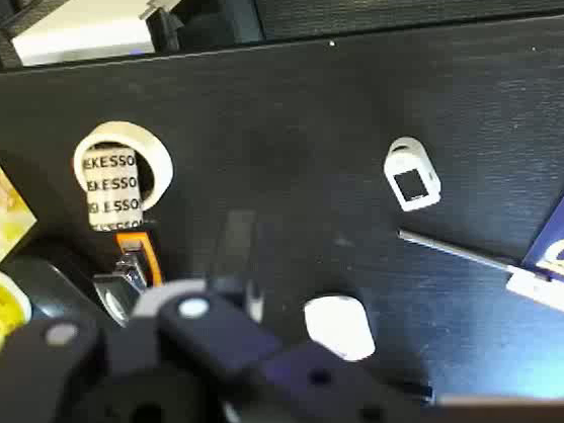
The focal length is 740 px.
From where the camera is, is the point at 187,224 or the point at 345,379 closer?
the point at 345,379

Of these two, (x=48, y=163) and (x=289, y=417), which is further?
(x=48, y=163)

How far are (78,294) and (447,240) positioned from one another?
0.421 m

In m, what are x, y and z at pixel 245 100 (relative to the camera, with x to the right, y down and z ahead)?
(-0.034, -0.105, 0.697)

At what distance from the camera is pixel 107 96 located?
0.732 metres

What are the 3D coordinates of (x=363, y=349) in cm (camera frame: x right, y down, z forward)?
(9.0, 15.2, 82.4)

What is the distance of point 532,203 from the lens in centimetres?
68.6

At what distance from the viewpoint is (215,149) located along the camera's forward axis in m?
0.737

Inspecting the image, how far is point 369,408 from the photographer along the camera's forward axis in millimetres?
88

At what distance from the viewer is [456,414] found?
92 mm

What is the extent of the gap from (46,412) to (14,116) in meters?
0.731

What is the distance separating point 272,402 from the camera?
0.090m

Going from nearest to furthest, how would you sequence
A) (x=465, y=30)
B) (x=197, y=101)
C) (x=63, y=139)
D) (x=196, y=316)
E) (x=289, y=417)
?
(x=289, y=417) < (x=196, y=316) < (x=465, y=30) < (x=197, y=101) < (x=63, y=139)

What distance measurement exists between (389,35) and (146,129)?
264 millimetres

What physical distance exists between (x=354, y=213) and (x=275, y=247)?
101 mm

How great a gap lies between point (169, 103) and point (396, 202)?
0.240 metres

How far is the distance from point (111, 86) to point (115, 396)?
0.642 metres

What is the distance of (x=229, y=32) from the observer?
1301mm

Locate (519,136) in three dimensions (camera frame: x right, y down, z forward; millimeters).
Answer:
(213, -68, 650)

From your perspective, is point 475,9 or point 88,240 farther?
point 475,9

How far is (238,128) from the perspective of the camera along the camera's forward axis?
717 millimetres

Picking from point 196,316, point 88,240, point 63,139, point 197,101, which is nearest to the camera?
point 196,316

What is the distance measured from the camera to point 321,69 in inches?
25.97
